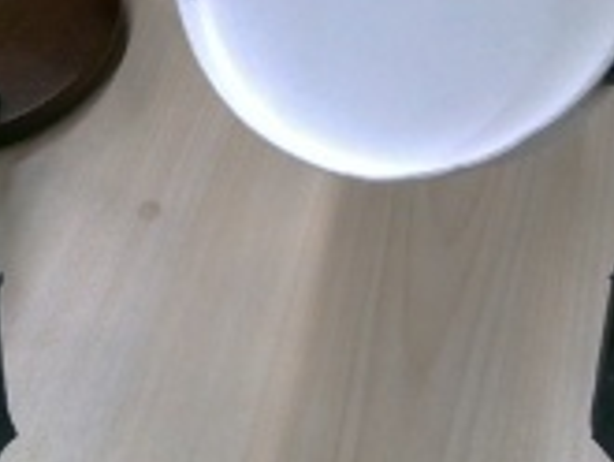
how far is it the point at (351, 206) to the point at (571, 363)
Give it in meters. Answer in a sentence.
The distance from the point at (351, 206) to the point at (571, 363) is 0.070m.
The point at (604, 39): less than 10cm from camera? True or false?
false
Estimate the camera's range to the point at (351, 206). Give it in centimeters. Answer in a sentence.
The camera sees the point at (351, 206) at a depth of 22.6cm.
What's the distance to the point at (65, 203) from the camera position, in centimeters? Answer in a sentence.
In this image, the depth of the point at (65, 203) is roughly 21.2cm.
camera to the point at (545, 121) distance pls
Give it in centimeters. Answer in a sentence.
Measured from the camera, the point at (545, 121) is 13.7cm away.
